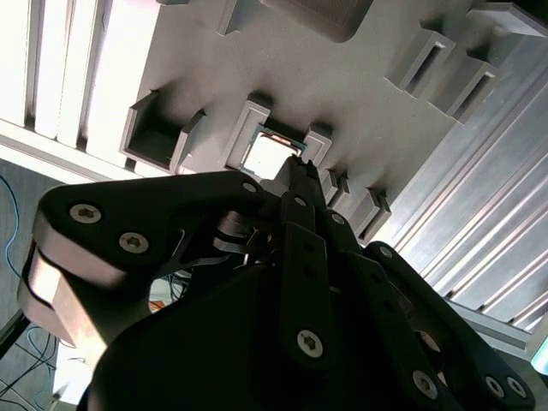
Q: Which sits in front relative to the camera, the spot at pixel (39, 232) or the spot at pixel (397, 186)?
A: The spot at pixel (39, 232).
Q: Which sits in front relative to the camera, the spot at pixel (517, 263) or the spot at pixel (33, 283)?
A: The spot at pixel (33, 283).
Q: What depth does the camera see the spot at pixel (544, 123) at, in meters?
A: 0.235 m.
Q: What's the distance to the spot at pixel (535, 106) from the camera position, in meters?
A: 0.229 m.
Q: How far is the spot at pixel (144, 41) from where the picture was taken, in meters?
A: 0.222 m.
